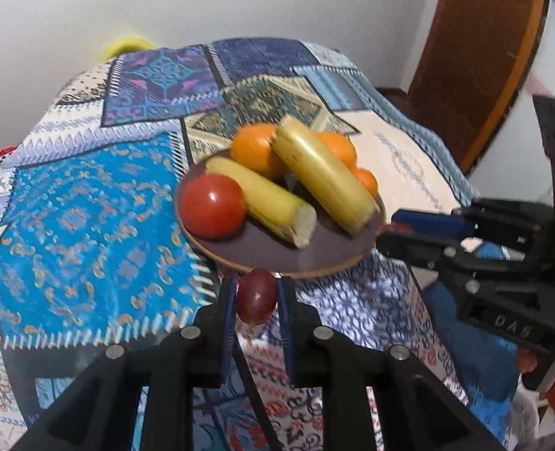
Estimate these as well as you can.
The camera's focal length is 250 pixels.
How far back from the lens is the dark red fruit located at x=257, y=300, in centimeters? 11.7 cm.
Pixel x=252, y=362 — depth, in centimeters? 15.6 cm.
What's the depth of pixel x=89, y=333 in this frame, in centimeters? 14.2 cm.
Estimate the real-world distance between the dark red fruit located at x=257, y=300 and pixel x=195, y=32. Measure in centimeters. 128.4 cm.
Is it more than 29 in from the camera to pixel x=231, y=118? No.
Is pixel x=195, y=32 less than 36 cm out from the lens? No.
